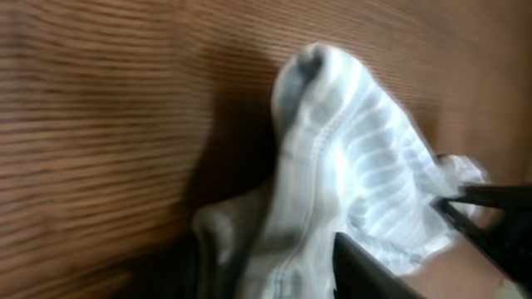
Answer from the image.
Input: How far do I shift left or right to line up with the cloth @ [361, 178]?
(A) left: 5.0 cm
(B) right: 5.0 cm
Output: B
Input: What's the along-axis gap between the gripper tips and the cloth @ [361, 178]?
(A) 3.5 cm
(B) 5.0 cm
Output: B
